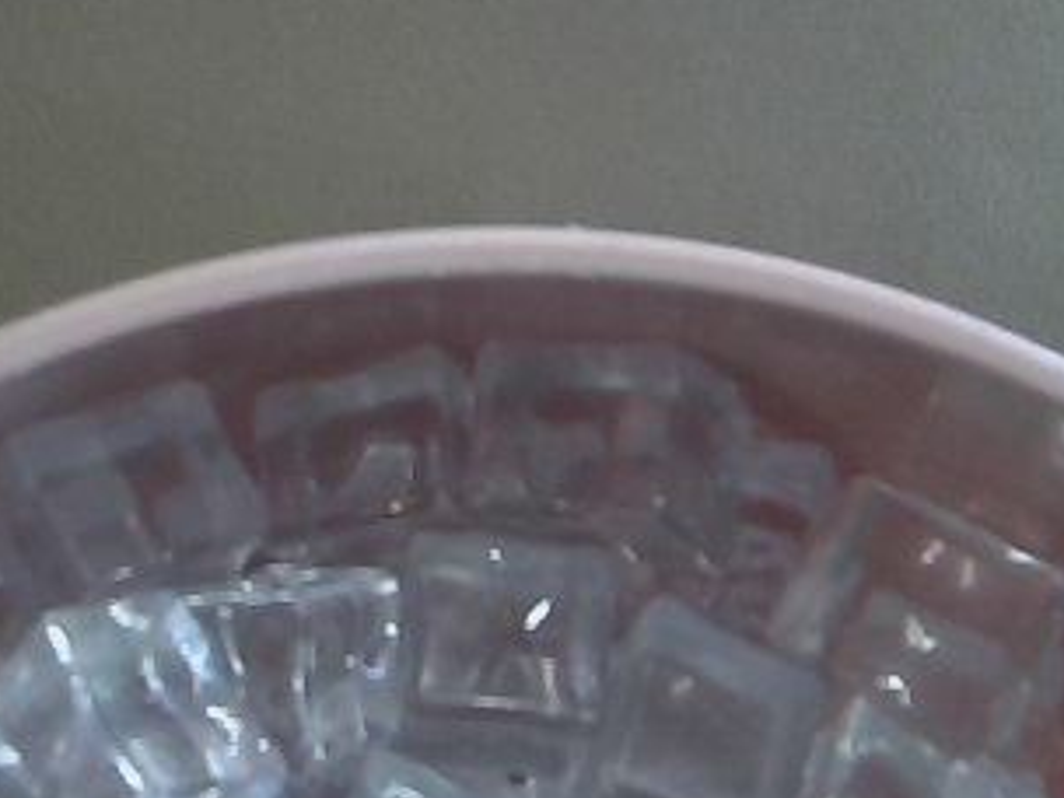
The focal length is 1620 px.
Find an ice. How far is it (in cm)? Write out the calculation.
Location: (929, 617)
Endpoints: (810, 554), (1062, 691)
Size in pixels = √((1062 − 810)² + (691 − 554)²) = 287 px
Physical size ≈ 3.0 cm
Distance from the camera = focal length × physical size ÷ size in pixels = 1620 × 3.0 ÷ 287 = 16.9 cm
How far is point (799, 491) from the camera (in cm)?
16.9
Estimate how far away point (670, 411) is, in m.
0.17
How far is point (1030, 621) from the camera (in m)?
0.17
